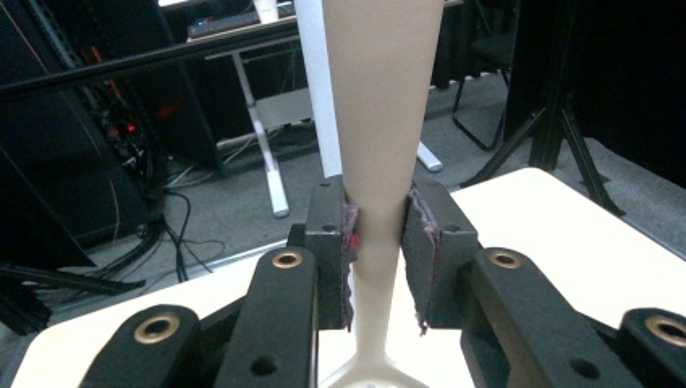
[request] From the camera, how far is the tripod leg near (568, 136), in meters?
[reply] 1.4
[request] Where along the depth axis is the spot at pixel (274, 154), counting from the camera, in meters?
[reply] 2.1
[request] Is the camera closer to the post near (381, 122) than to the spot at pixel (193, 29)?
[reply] Yes
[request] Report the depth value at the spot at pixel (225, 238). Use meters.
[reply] 1.5
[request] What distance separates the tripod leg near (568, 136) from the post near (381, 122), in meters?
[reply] 1.6
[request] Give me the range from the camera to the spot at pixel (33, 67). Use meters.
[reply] 1.2
